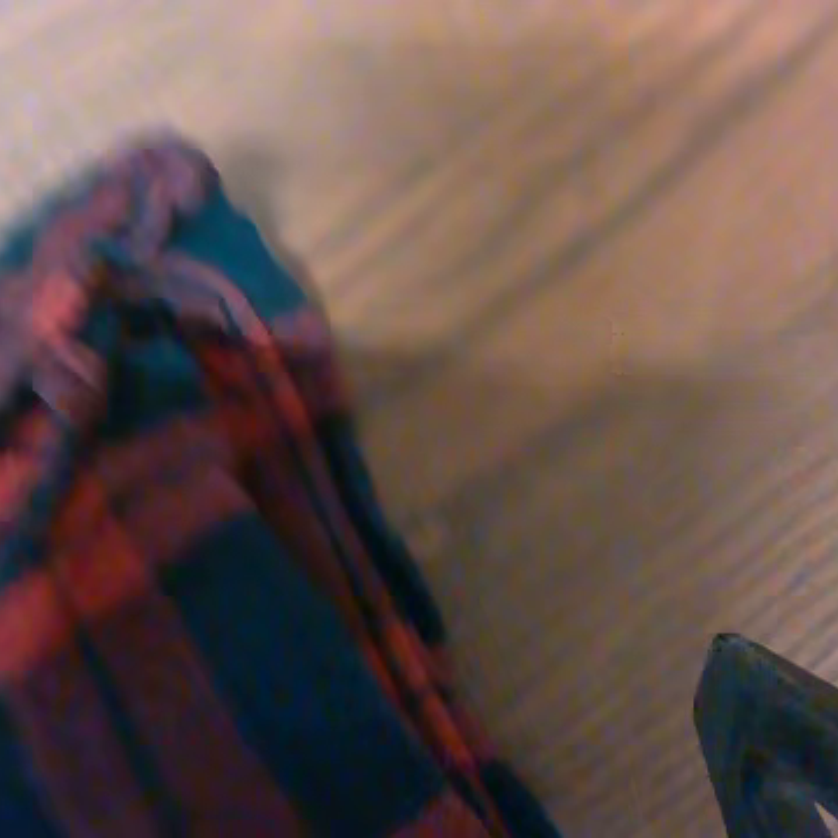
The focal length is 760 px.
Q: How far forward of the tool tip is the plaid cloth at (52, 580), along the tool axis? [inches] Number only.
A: 1.0
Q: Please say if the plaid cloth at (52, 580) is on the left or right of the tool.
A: left
